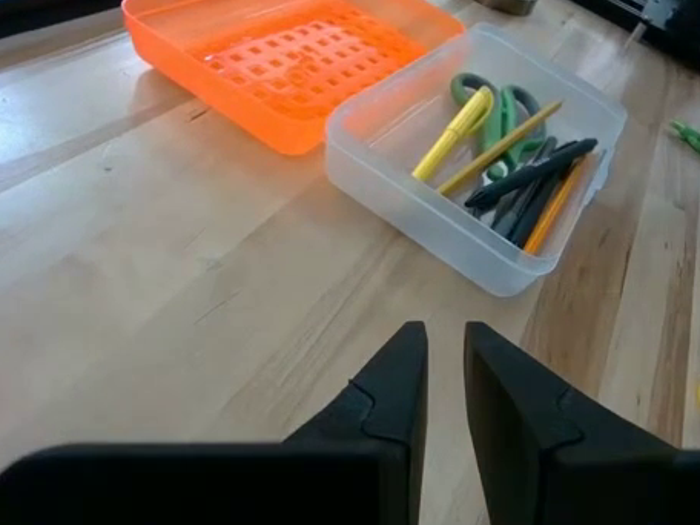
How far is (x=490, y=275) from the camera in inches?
9.43

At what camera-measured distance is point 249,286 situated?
0.725 ft

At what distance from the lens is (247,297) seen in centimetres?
21.7

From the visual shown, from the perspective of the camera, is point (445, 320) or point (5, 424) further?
point (445, 320)

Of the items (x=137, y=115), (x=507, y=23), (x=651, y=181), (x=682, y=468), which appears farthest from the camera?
(x=507, y=23)

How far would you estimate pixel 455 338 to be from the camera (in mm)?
226

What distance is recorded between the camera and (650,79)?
0.51m

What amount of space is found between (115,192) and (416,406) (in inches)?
8.22

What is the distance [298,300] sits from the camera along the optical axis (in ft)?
0.73

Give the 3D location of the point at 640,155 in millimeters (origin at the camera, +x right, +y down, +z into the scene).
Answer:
(240, -88, 385)

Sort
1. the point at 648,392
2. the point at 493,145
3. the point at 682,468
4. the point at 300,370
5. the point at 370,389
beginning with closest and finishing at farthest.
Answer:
the point at 682,468 < the point at 370,389 < the point at 300,370 < the point at 648,392 < the point at 493,145

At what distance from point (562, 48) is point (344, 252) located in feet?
1.31

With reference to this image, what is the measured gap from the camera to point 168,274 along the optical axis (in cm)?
21.6

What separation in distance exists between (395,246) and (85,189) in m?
0.14

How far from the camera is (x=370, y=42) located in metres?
0.39

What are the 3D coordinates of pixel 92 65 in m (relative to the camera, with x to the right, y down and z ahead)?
(-0.143, -0.111, 0.294)

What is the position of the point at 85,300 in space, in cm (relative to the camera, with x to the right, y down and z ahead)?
(-10.0, 1.4, 20.0)

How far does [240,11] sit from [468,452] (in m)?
0.31

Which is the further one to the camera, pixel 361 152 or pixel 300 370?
pixel 361 152

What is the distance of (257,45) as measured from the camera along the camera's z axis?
34.0 centimetres

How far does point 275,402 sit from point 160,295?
65 millimetres

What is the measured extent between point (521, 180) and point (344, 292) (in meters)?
0.14
